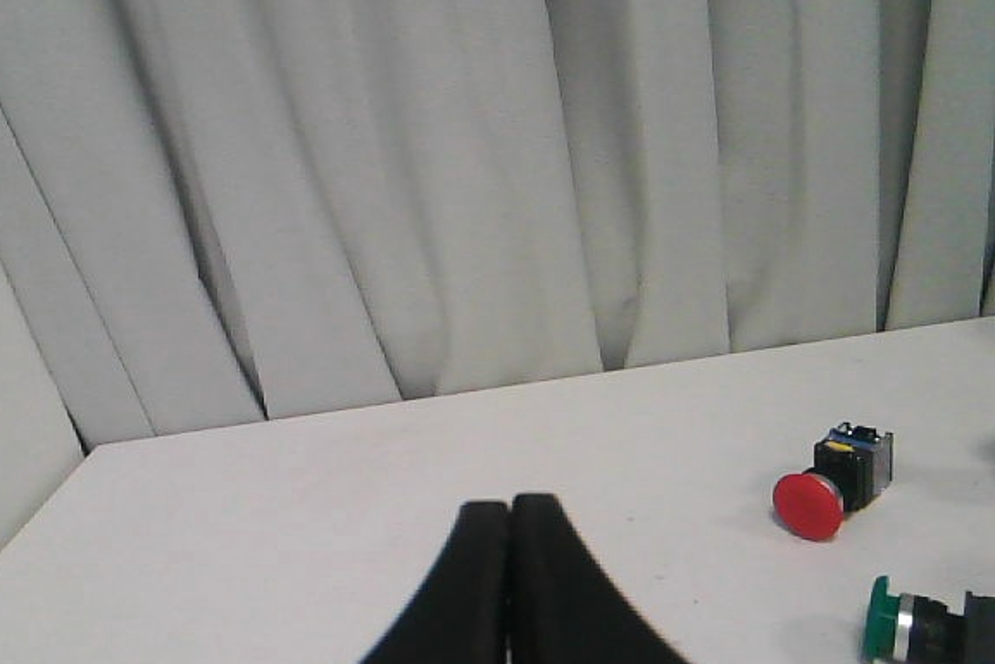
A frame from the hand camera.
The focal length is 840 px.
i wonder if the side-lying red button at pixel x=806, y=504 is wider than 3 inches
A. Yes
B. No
B
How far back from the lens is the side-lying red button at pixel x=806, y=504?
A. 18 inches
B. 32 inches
A
